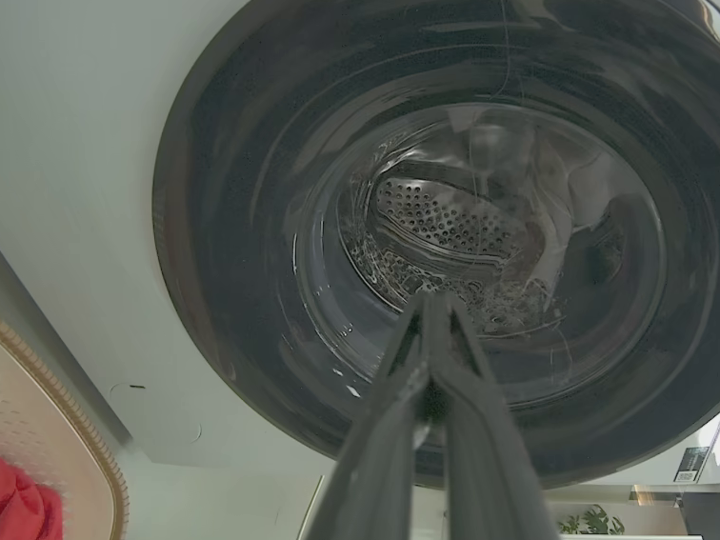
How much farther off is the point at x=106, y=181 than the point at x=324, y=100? Depth difference is 10.1 centimeters.
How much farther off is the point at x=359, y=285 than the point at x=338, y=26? Depth difference is 16.7 centimeters.
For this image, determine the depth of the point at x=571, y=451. Its depth is about 43.3 centimeters.
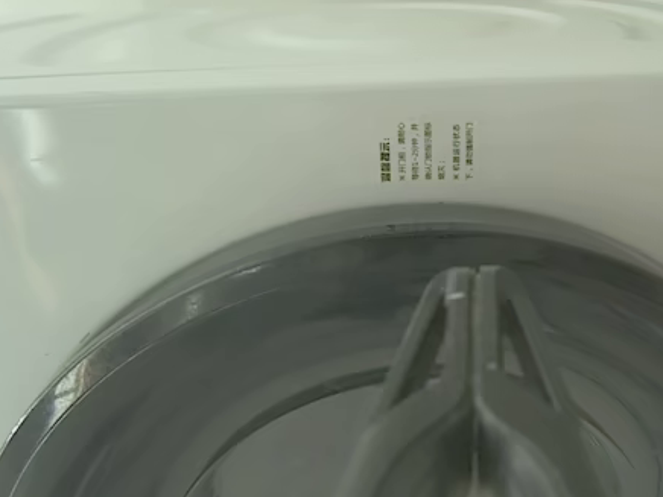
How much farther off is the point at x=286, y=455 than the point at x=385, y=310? Depth difference is 7.0 centimeters.
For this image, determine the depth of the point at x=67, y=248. Its depth is about 42.1 centimeters.
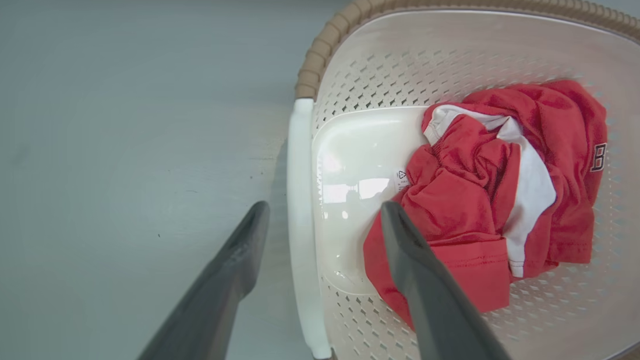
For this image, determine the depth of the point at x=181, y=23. Its depth is about 27.5 centimeters.
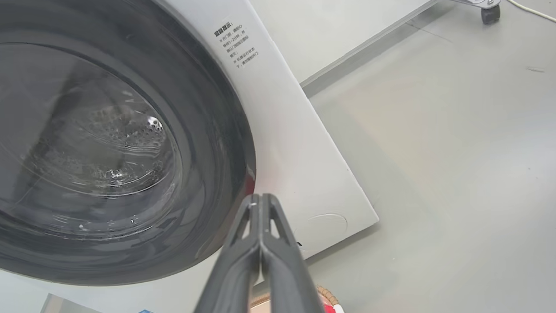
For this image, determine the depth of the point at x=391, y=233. Its depth is about 58.2 centimeters.
